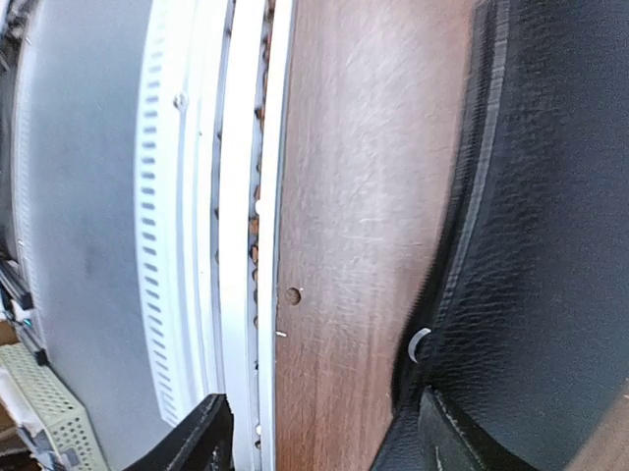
Of the two, the spot at pixel (x=243, y=397) and the spot at pixel (x=292, y=225), which is closest to the camera? spot at pixel (x=292, y=225)
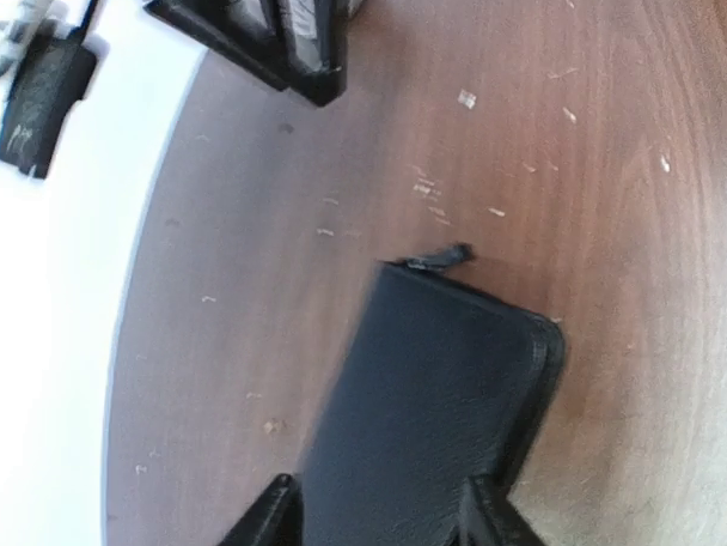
Of the two, the spot at pixel (x=647, y=231) and the spot at pixel (x=148, y=543), which is closest to the camera? spot at pixel (x=647, y=231)
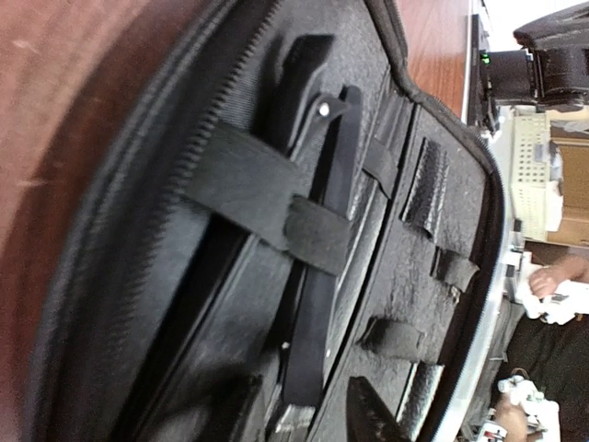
Of the two, the spot at pixel (x=355, y=17) and the spot at pixel (x=378, y=69), which is closest to the camera? spot at pixel (x=355, y=17)
